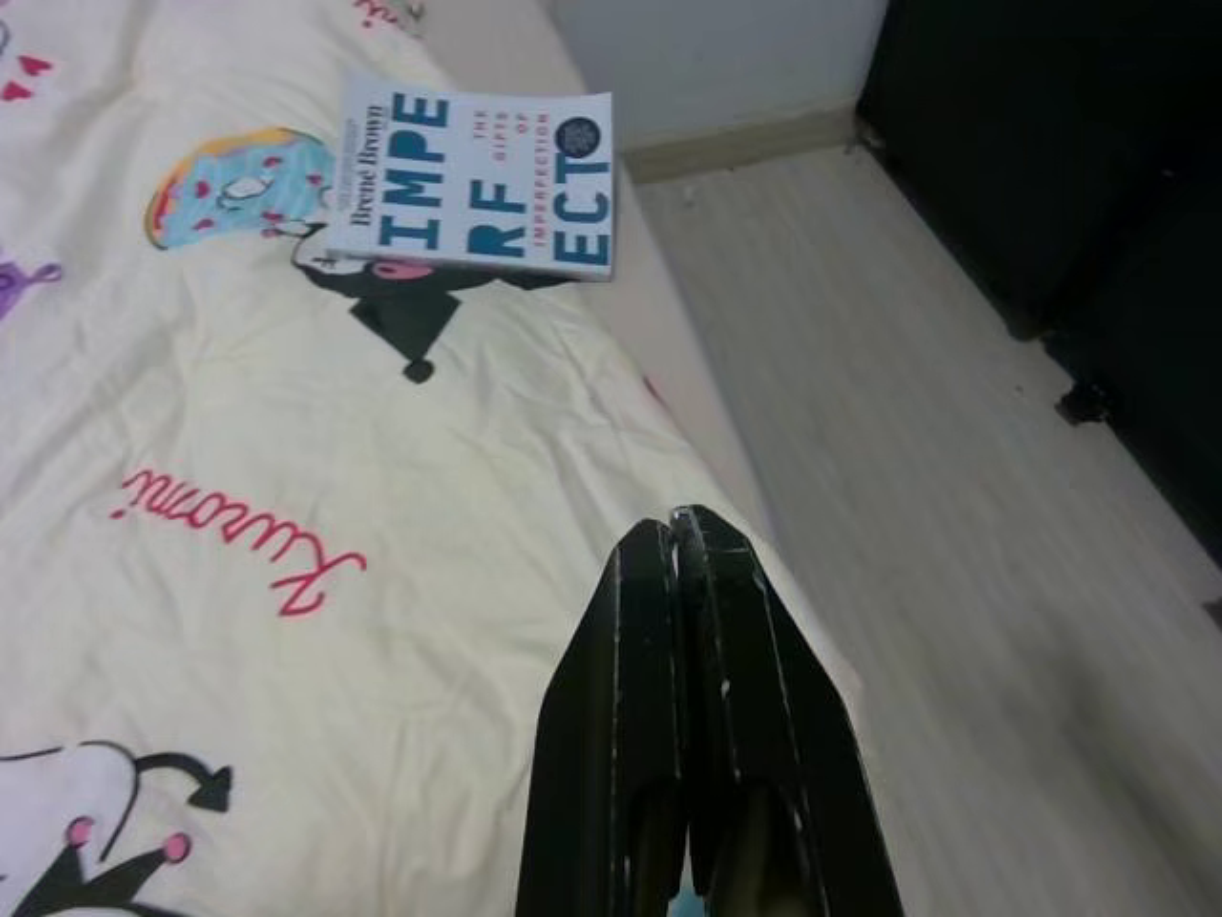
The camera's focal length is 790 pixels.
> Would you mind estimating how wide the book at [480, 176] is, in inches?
roughly 7.7 inches
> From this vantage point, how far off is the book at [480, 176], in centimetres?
roughly 56.1 centimetres
